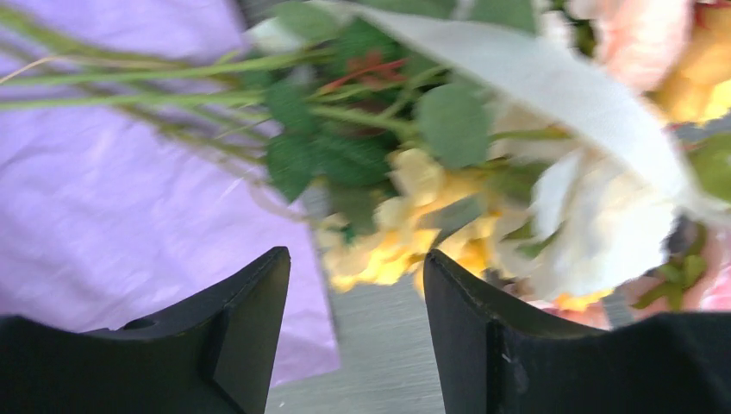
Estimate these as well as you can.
Q: Which border of the image, left or right, is farther from the purple paper at column 133, row 224?
A: right
Q: To lose sight of the purple paper at column 133, row 224 as quickly as possible by panning, which way should the camera go, left or right?
A: right
